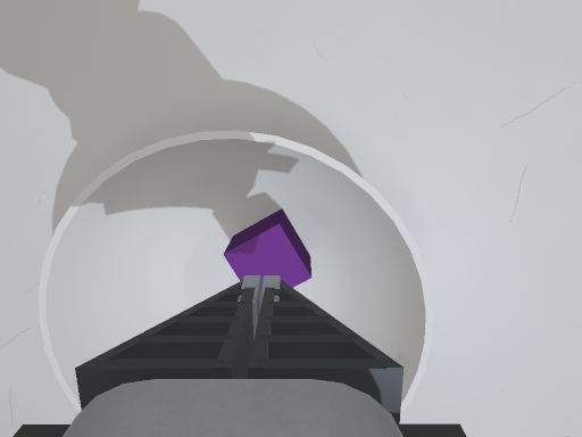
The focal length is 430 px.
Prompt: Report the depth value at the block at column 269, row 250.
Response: Approximately 0.184 meters.

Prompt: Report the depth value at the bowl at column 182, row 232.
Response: Approximately 0.214 meters.

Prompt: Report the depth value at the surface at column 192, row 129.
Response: Approximately 0.207 meters.

